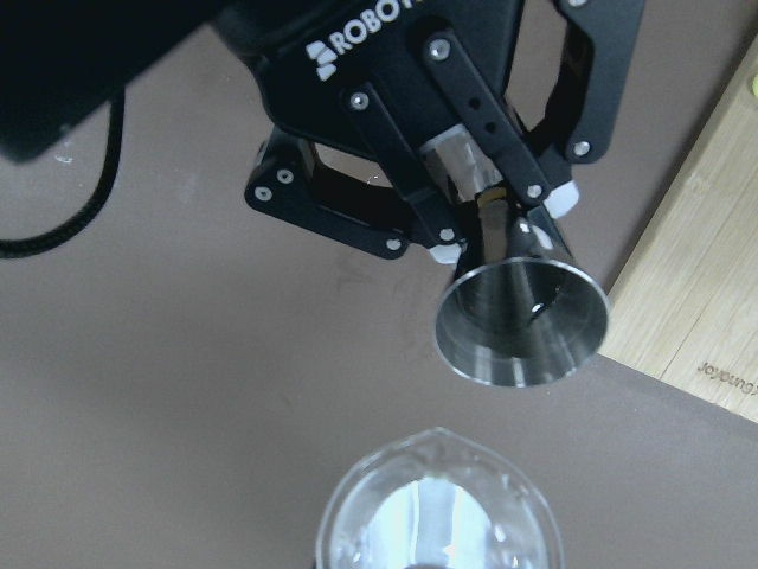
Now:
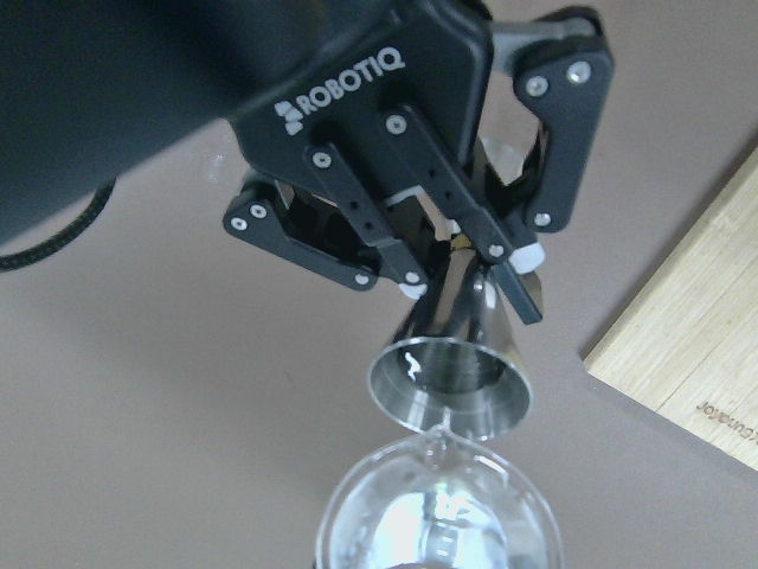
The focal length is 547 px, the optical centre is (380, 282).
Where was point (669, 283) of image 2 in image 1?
[655, 248]
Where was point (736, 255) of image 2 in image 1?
[712, 212]
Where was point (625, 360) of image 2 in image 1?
[624, 332]
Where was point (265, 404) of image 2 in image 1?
[260, 435]
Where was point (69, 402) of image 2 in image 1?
[38, 467]
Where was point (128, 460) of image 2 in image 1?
[110, 523]
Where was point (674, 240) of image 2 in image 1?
[651, 207]
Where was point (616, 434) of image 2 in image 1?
[622, 410]
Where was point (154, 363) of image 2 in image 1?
[133, 408]
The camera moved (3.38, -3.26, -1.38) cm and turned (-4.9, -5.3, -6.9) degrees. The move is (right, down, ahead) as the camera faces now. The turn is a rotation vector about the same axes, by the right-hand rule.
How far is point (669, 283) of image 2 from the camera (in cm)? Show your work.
Match in image 1: (655, 248)
Lens distortion: small
Corrected for the turn = (655, 248) rotated by (4.9, 5.3, 6.9) degrees = (729, 236)
Parallax in x = 729 - 669 = 60 px
Pixels from centre = 729 - 380 = 349 px
Depth = (focal length * move right - pixels from centre * move ahead) / parallax = (547 * 3.38 - 349 * (-1.38)) / 60 = (1848.86 - (-481.62)) / 60 = 2330.48 / 60 = 38.8 cm
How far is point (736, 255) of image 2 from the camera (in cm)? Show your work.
Match in image 1: (712, 212)
Lens distortion: small
Corrected for the turn = (712, 212) rotated by (4.9, 5.3, 6.9) degrees = (800, 205)
Parallax in x = 800 - 736 = 64 px
Pixels from centre = 800 - 380 = 420 px
Depth = (focal length * move right - pixels from centre * move ahead) / parallax = (547 * 3.38 - 420 * (-1.38)) / 64 = (1848.86 - (-579.6)) / 64 = 2428.46 / 64 = 37.9 cm
